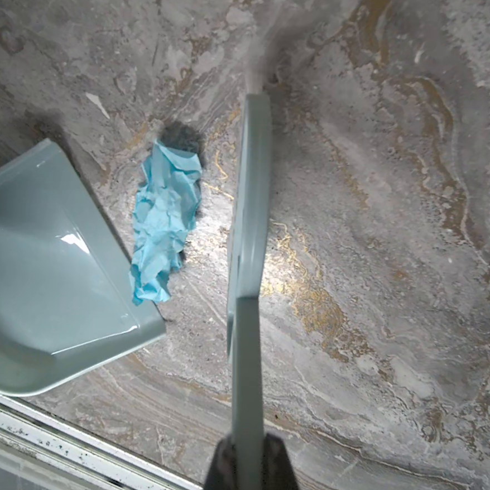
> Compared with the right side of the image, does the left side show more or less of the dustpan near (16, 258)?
more
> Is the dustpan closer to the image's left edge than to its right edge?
yes
